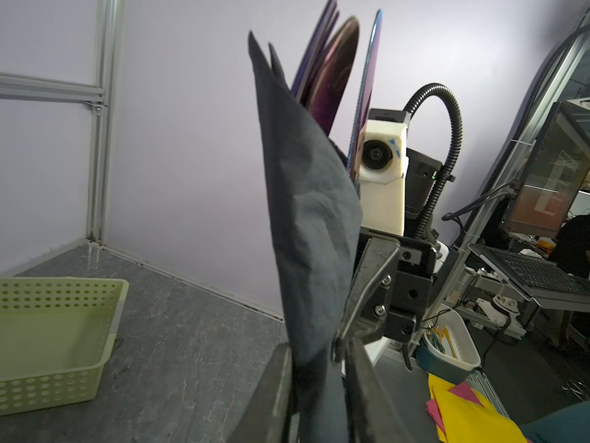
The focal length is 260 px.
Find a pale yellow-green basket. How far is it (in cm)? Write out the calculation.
Location: (29, 331)
Opposite edges: (36, 277), (36, 409)
Apparent size = 409 − 277 = 132 px
Actual size ≈ 22.7 cm
Distance = focal length × actual size ÷ apparent size = 260 × 22.7 ÷ 132 = 44.7 cm
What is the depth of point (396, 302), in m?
0.18
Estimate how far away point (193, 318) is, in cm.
64.7
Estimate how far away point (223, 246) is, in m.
0.77
